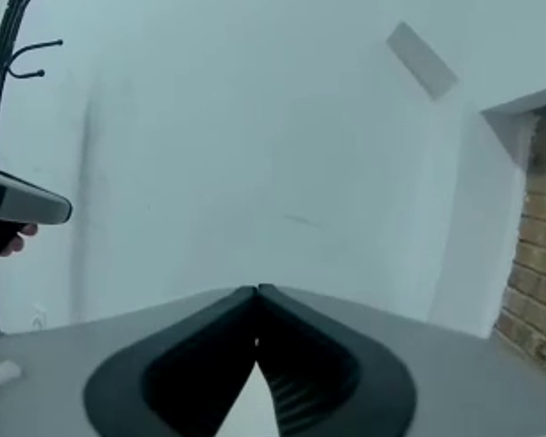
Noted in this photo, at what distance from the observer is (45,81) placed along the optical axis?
81.7 cm

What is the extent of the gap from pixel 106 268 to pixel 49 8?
1.207 m

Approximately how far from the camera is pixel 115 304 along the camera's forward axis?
3.067 feet

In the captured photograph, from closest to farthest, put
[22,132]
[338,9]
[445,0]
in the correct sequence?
1. [445,0]
2. [338,9]
3. [22,132]

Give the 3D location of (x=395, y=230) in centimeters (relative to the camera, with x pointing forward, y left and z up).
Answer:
(77.7, -35.8, -4.6)

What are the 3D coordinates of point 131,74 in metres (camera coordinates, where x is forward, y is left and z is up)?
(0.776, 0.500, 0.486)

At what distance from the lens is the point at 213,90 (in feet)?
2.488

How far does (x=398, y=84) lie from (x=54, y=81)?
1.302m

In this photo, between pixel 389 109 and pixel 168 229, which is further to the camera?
pixel 168 229

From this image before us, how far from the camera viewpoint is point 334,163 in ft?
2.504

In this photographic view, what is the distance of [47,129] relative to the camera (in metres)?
0.851

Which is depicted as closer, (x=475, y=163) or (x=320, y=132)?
(x=475, y=163)

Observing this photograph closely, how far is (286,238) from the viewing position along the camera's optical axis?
81.7 cm

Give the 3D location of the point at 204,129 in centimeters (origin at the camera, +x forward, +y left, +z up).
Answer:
(78.4, 21.4, 27.1)

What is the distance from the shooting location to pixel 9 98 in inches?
33.55

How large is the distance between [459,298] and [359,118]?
562 mm

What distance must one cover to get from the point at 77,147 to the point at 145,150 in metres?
0.313

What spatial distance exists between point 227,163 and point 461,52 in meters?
0.725

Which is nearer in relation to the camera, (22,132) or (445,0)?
(445,0)

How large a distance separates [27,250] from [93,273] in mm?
404

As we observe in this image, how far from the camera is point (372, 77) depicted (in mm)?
705

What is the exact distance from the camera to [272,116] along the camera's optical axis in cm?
75.7

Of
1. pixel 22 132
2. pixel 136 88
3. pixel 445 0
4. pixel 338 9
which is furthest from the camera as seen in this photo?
pixel 22 132
